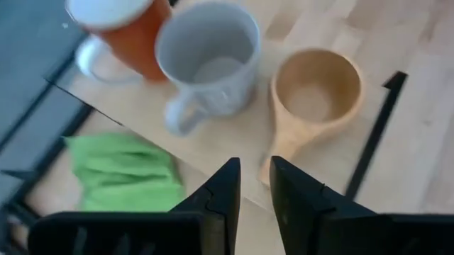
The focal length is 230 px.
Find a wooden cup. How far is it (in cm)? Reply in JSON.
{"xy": [317, 89], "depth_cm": 27.7}
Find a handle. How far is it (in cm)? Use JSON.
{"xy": [92, 47], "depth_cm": 22.6}
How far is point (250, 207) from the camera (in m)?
0.401
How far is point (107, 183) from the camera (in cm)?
44.3
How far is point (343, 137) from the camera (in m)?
0.277
